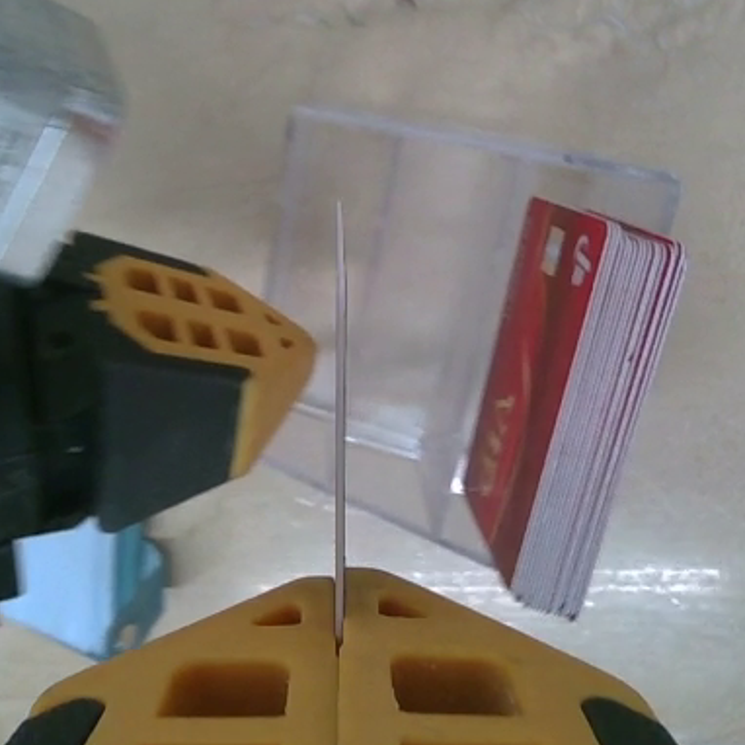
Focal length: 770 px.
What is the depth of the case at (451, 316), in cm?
25.8
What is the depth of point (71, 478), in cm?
17.2
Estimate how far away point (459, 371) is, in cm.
25.0
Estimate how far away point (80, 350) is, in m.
0.161
